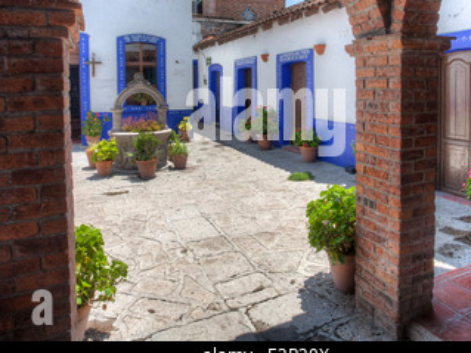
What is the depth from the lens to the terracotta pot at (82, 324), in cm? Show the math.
Opposite edges: (85, 303), (77, 340)
Real size parallel to the image plane: about 25.6 cm
Apparent size = sqrt((85 - 77)^2 + (340 - 303)^2) = 38 px
Focal length: about 390 px
Depth = focal length * real size / apparent size = 390 * 25.6 / 38 = 262.7 cm
